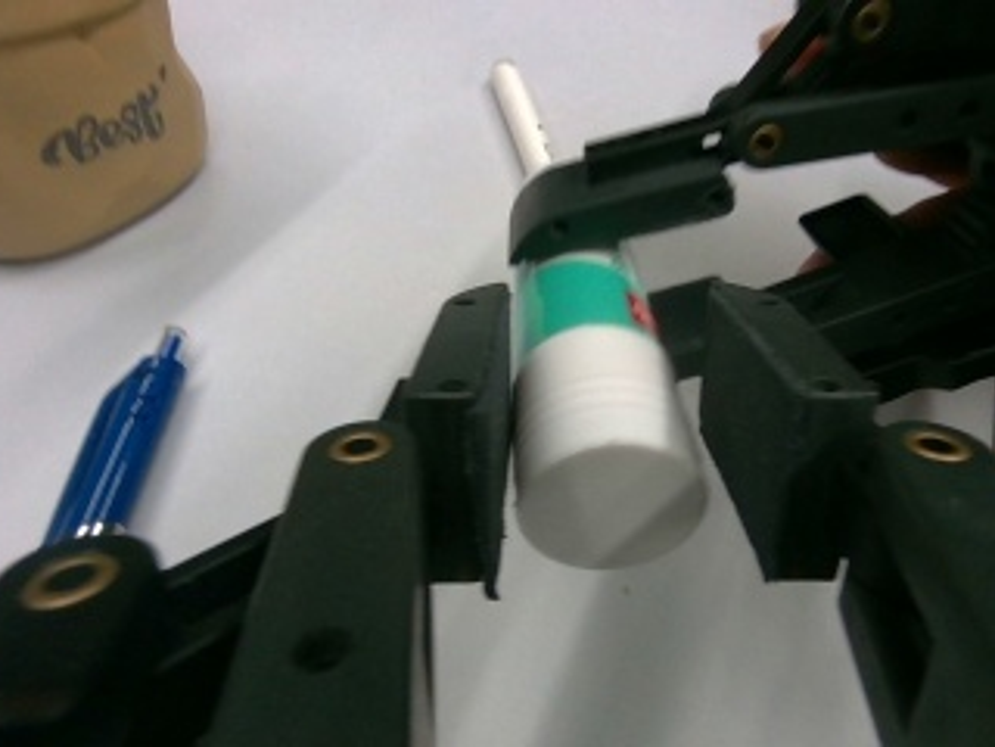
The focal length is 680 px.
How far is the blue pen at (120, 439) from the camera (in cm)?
16.0
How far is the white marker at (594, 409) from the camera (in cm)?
8.2
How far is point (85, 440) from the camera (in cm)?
15.3
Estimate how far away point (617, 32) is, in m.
0.324
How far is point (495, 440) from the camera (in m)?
0.075
